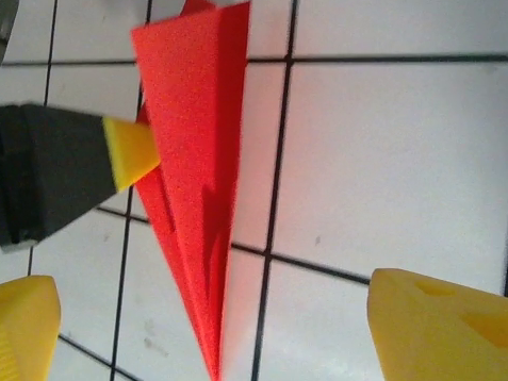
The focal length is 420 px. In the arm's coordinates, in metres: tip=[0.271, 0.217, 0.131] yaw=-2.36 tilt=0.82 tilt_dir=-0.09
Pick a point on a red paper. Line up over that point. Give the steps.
Red paper: at (193, 52)
Going straight down, the gripper lands at: (359, 241)
Offset right in the image ≈ -0.053 m
Offset up in the image ≈ 0.086 m
Image right, in the arm's axes = (cos(yaw), sin(yaw)) = (cos(-2.36), sin(-2.36)) = (-0.710, -0.704)
Image up, in the arm's axes = (-sin(yaw), cos(yaw)) = (0.704, -0.710)
Move = offset right × image right + offset up × image up = -0.053 × (-0.710, -0.704) + 0.086 × (0.704, -0.710) = (0.098, -0.024) m
New position = tip + move = (0.271, 0.217) + (0.098, -0.024) = (0.369, 0.193) m
Distance to move = √(0.098² + (-0.024)²) = 0.101 m
Lined up to begin with (within 0.02 m)? 0.101 ≥ 0.02, so no
